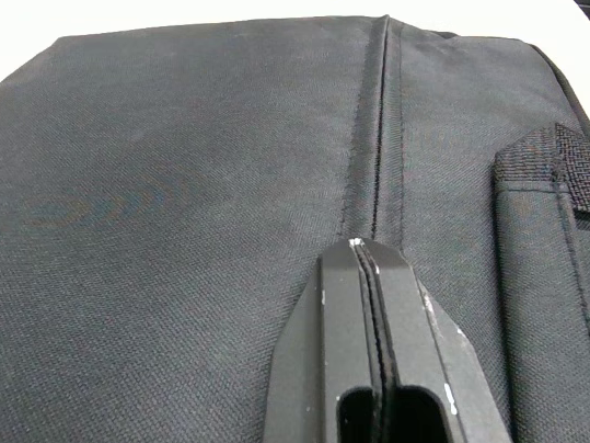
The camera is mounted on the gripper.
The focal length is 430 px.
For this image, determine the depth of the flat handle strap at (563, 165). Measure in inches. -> Roughly 5.2 inches from the viewpoint.
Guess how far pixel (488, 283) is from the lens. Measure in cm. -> About 10.7 centimetres.
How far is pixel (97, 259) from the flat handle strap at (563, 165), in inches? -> approx 5.5 inches
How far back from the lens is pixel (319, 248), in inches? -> It's about 4.1 inches away.
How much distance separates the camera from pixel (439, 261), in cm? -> 11.0 centimetres from the camera.
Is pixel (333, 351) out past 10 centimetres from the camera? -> no
